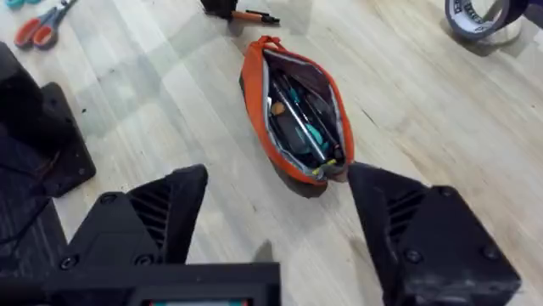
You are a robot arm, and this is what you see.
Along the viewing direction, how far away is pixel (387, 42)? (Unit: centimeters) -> 50.2 centimeters
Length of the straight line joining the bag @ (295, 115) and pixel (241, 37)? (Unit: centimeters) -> 20.6 centimeters
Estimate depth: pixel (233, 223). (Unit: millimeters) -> 412 millimeters
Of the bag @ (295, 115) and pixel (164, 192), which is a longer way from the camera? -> the bag @ (295, 115)
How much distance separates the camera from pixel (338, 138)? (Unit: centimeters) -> 39.3 centimeters
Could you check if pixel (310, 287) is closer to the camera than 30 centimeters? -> no
